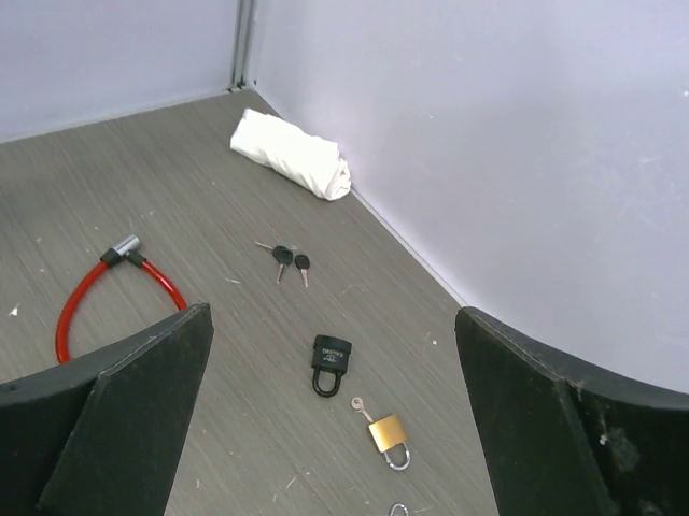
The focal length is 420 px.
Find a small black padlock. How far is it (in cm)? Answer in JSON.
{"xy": [331, 349], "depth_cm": 63.7}
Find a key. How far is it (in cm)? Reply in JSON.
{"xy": [303, 262], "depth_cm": 74.1}
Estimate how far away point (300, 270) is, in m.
0.73
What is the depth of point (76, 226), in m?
0.66
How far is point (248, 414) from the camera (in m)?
0.57
